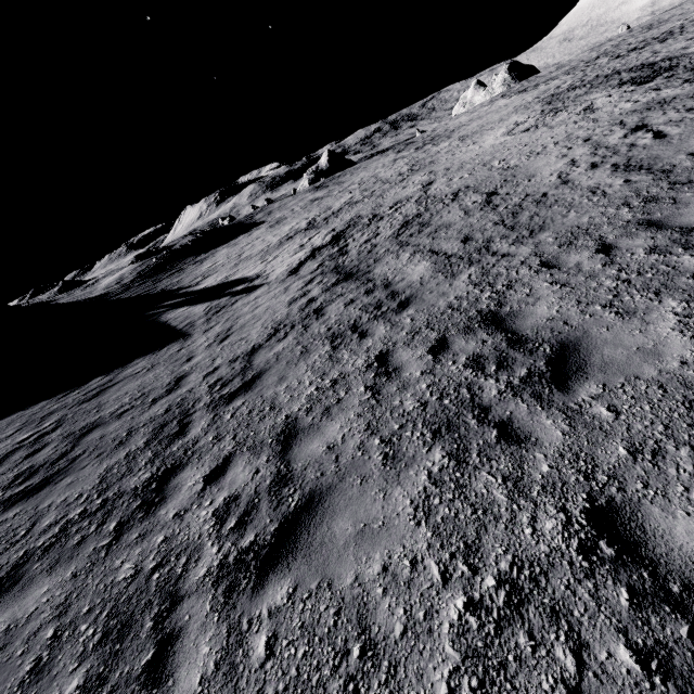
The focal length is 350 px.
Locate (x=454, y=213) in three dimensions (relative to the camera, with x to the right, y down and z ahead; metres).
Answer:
(4.19, -5.20, 13.48)

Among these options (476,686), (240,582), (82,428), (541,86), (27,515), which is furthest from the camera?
(541,86)

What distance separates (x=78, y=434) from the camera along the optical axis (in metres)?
8.09

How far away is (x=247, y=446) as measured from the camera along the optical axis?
18.2ft

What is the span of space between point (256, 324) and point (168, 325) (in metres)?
6.57

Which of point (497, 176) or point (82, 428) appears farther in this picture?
point (497, 176)

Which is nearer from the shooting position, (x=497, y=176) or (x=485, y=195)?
(x=485, y=195)

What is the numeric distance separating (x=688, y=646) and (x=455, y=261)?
8.36 meters

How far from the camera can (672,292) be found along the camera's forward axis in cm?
513

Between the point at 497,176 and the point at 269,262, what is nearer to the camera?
the point at 497,176

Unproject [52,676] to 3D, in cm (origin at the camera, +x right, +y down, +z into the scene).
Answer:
(-283, 316, 334)

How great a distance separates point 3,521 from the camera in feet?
19.3

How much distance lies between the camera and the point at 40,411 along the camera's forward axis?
10344mm

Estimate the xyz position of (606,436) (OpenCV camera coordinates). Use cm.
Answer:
(269, 93, 359)

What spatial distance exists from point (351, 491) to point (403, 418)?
4.23ft

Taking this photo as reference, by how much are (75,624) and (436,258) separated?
1014 centimetres

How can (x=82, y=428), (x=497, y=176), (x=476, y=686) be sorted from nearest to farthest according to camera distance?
(x=476, y=686) → (x=82, y=428) → (x=497, y=176)

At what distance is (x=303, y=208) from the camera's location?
40781 mm

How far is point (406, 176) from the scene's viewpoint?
2783 centimetres

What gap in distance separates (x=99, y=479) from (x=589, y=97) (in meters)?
33.0

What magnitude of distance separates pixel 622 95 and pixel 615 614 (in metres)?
26.4

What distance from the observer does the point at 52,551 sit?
486 centimetres

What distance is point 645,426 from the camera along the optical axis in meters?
3.54
